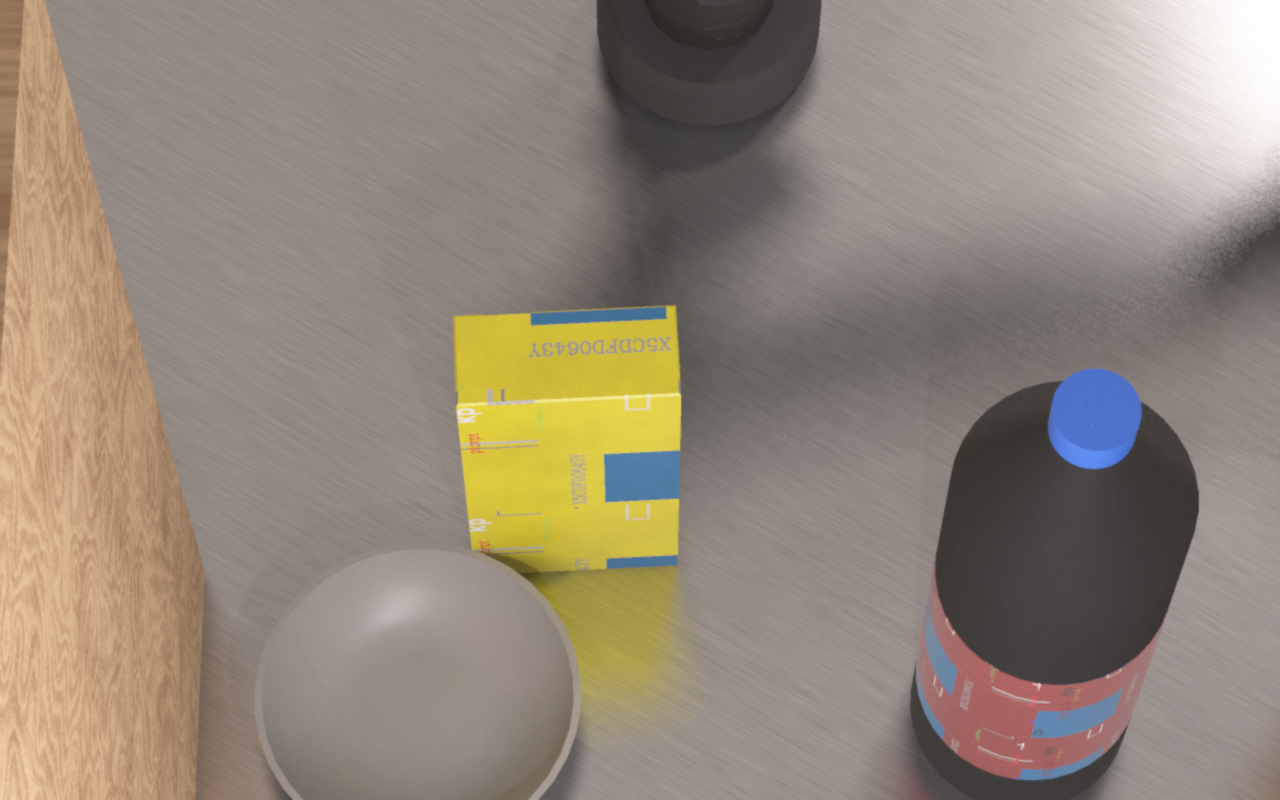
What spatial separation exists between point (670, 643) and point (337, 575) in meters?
0.138

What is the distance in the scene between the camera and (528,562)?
1.676 metres

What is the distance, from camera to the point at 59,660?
126.6cm

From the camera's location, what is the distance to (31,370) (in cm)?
120.9

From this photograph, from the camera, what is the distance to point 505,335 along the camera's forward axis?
5.025ft

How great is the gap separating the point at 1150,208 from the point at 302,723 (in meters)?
0.423

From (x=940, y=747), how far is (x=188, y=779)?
11.70 inches

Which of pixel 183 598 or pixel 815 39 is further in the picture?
pixel 815 39

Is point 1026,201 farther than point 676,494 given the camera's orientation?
Yes

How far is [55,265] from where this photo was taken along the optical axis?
1259mm

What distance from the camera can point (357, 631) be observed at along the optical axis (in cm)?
166.9

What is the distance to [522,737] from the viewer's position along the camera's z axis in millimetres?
1652

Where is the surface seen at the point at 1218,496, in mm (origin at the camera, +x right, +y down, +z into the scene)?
(239, 40, 1700)

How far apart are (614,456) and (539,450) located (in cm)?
3.0

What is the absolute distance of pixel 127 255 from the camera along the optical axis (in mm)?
1743

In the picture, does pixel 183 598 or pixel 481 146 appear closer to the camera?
pixel 183 598

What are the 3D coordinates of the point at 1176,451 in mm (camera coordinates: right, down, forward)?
(188, 18, 1443)

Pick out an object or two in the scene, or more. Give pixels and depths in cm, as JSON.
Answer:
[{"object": "box", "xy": [571, 436], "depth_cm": 155.4}]
